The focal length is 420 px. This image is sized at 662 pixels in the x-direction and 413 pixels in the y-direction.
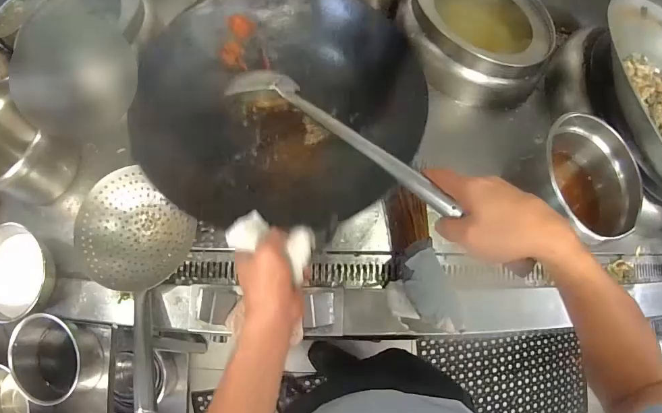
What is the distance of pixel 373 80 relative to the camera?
62.4cm

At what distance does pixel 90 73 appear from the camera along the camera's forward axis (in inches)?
29.75

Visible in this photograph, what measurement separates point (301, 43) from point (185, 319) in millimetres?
506

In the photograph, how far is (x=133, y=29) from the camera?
77.8 centimetres

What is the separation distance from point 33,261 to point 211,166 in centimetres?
36.1

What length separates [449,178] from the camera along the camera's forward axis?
383 mm

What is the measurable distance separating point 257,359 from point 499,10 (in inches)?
38.75

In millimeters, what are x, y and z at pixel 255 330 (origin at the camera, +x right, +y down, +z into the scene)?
(-73, 123, 392)

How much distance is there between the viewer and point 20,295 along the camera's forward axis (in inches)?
22.12

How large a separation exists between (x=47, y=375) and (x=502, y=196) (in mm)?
750

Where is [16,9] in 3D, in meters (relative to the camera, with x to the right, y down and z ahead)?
(-0.792, -0.556, 0.768)

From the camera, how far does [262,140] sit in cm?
66.1

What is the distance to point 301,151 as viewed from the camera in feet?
2.181

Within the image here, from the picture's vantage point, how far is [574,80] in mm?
812

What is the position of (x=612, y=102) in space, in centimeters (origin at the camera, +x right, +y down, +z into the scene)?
(62.8, -23.6, 73.6)

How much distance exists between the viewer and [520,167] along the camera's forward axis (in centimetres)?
78.4
